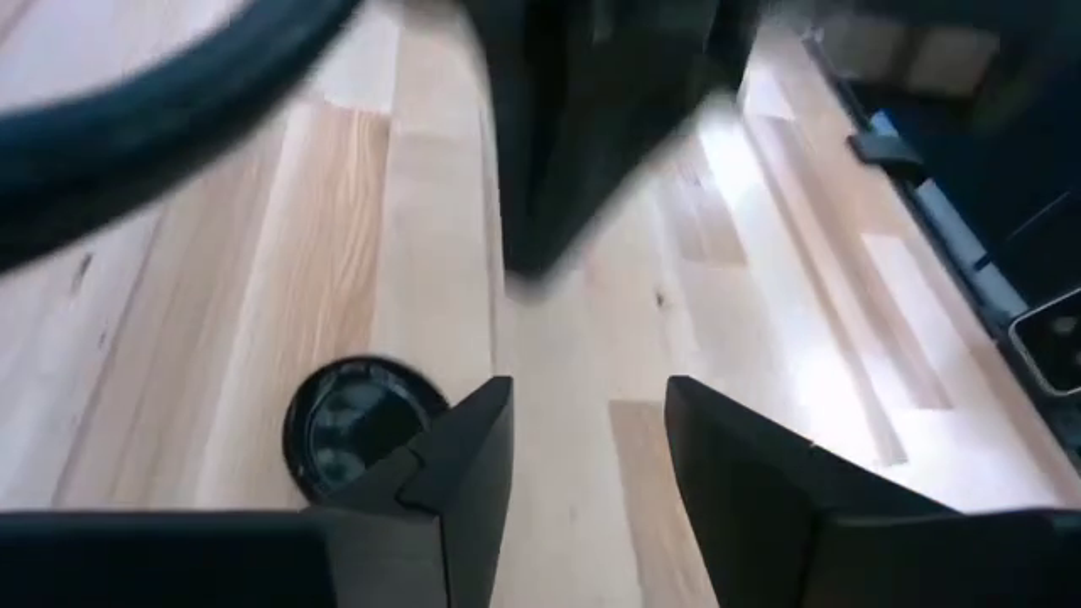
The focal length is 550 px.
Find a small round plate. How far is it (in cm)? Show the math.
Pixel: (347, 429)
Endpoints: (285, 460), (412, 370)
Size in pixels = sqrt((412 - 285)^2 + (460 - 370)^2) = 156 px
Real size ≈ 4.8 cm
Depth = focal length * real size / size in pixels = 550 * 4.8 / 156 = 16.9 cm
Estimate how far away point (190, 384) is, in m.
0.17
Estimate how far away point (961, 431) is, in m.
0.25
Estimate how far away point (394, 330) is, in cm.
20.0
